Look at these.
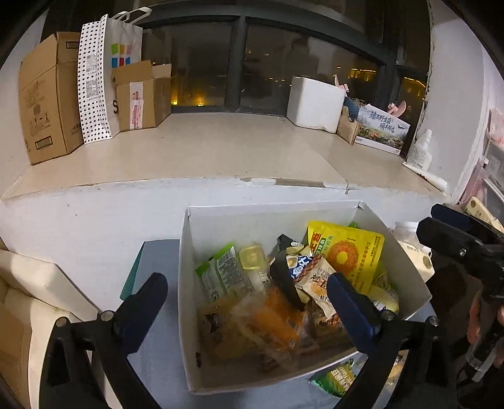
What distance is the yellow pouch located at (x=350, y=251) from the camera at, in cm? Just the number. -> 23.2
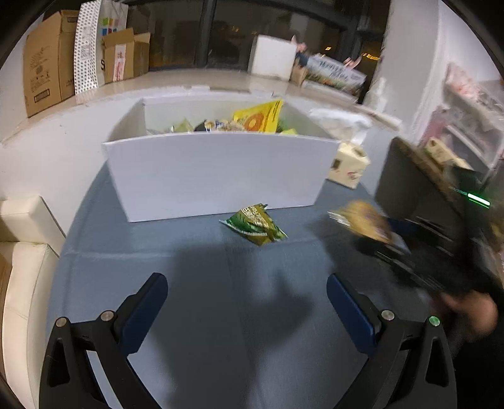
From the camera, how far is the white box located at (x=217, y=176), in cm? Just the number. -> 21.6
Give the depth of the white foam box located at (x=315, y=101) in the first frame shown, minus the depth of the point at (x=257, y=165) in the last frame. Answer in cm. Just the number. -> 31.4
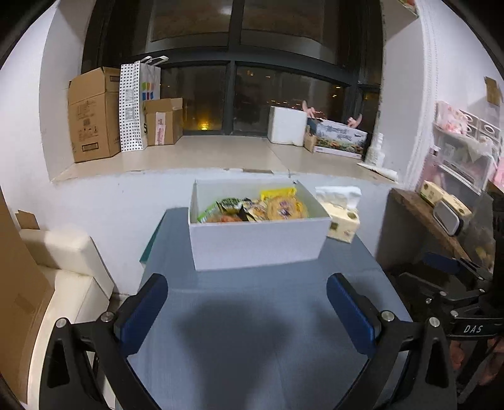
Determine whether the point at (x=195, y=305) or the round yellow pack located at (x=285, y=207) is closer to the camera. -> point at (x=195, y=305)
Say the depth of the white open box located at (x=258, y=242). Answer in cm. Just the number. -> 37.3
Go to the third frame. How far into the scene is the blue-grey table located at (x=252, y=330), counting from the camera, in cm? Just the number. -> 29.1
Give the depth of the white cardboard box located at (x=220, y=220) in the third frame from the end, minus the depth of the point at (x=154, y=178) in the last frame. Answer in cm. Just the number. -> -26.6
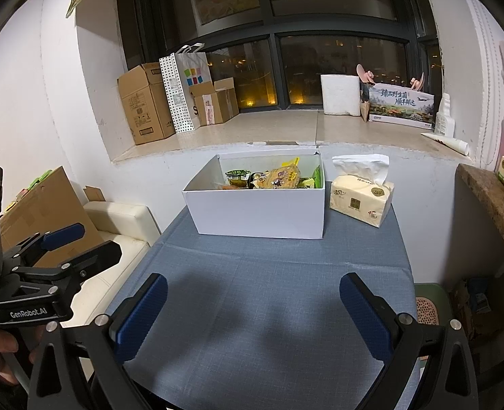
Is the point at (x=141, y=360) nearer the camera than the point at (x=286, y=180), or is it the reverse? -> point at (x=141, y=360)
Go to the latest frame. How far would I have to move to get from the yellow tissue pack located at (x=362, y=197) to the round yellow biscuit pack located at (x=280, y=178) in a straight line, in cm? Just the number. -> 18.0
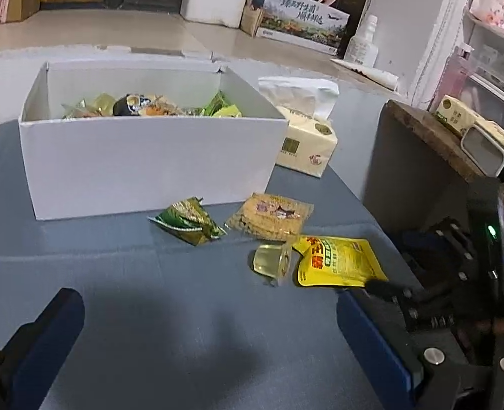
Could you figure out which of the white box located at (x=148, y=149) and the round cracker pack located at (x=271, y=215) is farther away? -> round cracker pack
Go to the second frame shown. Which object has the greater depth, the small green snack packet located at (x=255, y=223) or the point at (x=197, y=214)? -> point at (x=197, y=214)
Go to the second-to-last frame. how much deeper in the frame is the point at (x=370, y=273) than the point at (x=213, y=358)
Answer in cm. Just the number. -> 7.4
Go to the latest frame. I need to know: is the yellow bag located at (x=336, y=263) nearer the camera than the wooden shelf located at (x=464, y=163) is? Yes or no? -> yes
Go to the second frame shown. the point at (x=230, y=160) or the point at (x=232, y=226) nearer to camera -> point at (x=230, y=160)
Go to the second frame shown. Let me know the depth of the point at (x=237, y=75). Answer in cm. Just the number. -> 55.0
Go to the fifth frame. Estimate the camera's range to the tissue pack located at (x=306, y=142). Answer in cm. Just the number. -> 46.6
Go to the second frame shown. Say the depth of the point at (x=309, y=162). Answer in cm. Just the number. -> 23.6
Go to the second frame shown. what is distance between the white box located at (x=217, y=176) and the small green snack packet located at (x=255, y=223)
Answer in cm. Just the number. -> 6.9
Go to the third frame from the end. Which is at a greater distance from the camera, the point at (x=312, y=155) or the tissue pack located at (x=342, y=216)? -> point at (x=312, y=155)
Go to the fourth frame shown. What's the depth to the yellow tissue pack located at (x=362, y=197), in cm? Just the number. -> 39.8
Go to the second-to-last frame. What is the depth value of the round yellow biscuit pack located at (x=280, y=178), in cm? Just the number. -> 41.7
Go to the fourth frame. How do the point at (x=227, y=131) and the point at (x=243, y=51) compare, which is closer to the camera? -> point at (x=227, y=131)
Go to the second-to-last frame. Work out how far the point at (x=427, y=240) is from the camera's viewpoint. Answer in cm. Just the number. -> 55.7
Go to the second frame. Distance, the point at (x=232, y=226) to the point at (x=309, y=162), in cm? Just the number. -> 13.2
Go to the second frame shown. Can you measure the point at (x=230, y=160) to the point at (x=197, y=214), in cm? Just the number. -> 9.3
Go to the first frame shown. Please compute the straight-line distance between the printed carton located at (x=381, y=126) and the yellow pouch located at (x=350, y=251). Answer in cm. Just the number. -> 60.2
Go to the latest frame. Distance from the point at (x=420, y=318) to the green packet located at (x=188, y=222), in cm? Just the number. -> 23.8
